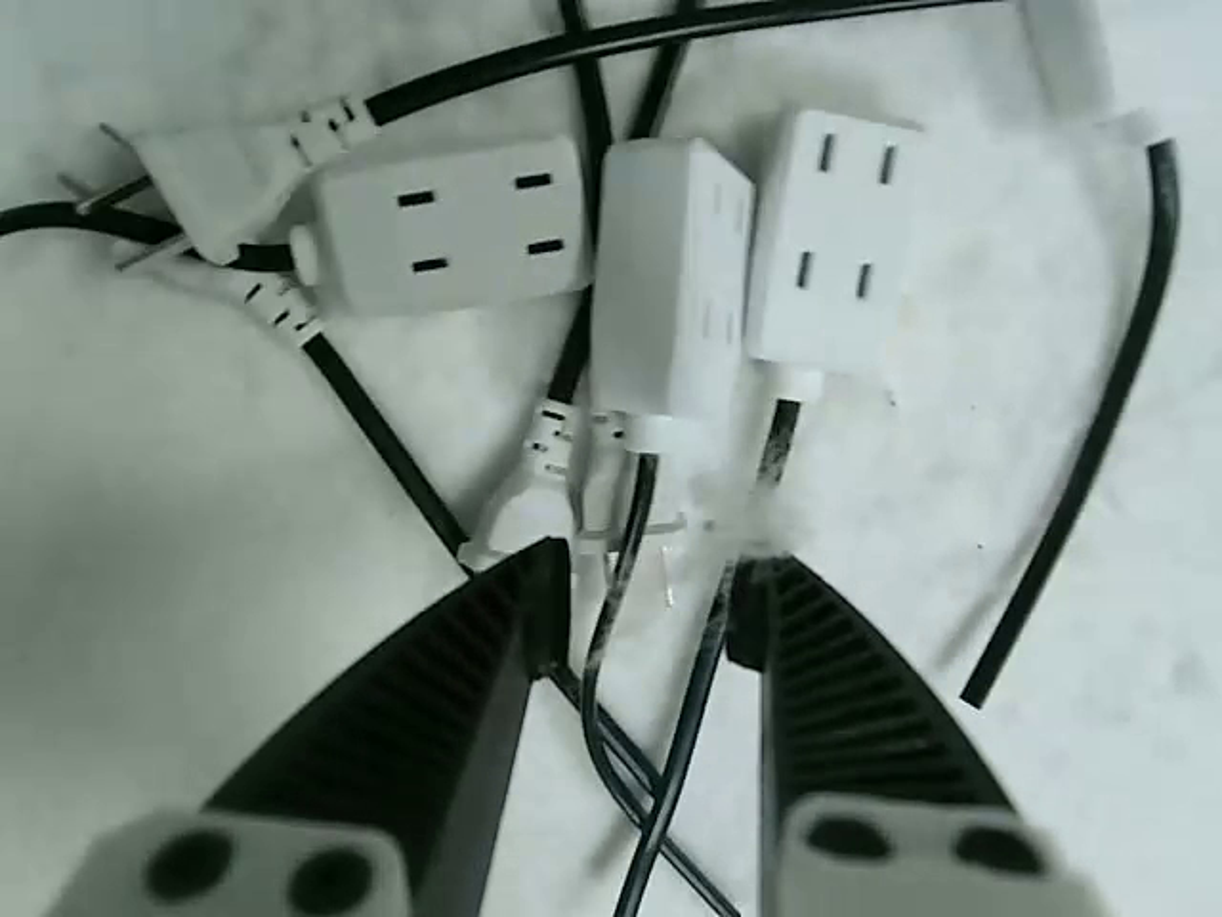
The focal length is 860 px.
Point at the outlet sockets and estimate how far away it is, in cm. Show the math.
Position in the image: (443, 251)
Edges: (321, 248), (582, 212)
Apparent size = √((582 − 321)² + (248 − 212)²) = 263 px
Physical size ≈ 4.9 cm
Distance = focal length × physical size / apparent size = 860 × 4.9 / 263 = 16.0 cm
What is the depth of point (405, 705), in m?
0.098
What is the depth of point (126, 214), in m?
0.163
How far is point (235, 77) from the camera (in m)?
0.174
